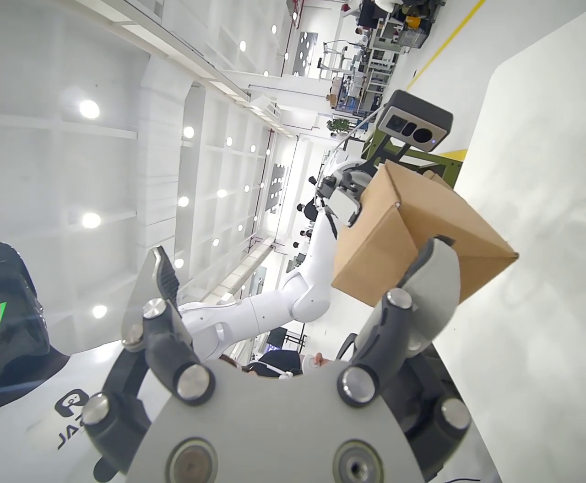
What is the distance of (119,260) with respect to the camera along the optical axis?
161.36 inches

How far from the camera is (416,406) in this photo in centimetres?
6.9

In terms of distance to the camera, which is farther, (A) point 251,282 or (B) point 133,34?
(A) point 251,282

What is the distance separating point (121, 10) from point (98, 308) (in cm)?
478.1

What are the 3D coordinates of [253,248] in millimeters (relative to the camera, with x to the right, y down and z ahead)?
(-1141, 531, 7231)

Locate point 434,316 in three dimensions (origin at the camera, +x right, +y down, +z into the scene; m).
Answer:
(0.054, 0.031, 0.077)

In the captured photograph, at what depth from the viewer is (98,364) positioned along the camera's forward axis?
0.29 metres

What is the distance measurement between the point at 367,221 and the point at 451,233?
0.165ft

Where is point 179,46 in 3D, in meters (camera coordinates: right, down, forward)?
(-1.860, -3.182, 3.484)

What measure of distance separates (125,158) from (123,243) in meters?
1.61

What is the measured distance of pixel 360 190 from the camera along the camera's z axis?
8.63 inches

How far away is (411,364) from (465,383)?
0.40 meters

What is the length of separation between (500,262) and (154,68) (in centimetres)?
531.7

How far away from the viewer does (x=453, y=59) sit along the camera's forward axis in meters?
1.82

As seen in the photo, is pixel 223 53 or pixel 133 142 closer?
pixel 133 142

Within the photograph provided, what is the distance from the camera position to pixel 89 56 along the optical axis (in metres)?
2.84

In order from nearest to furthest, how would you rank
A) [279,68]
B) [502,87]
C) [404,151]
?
[404,151]
[502,87]
[279,68]

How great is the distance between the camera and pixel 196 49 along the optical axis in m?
4.01

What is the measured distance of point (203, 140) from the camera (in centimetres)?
496.0

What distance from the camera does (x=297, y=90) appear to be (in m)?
4.71

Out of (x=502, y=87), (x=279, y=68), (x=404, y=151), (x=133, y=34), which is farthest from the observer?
(x=279, y=68)

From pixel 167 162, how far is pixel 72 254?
234.2 centimetres
